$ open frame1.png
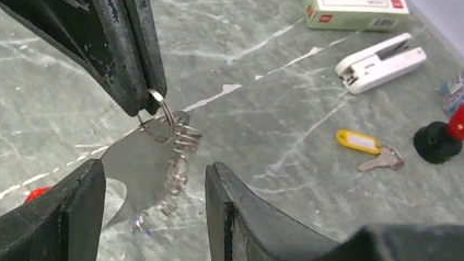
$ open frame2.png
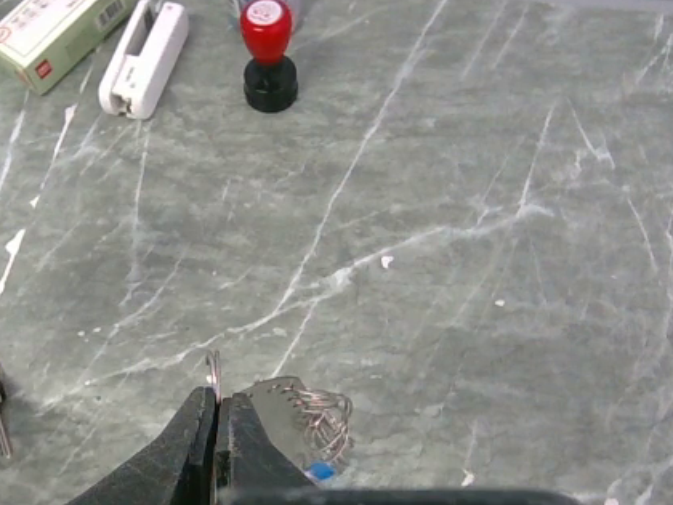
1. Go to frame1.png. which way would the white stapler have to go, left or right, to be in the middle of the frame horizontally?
left
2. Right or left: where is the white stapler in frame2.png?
left
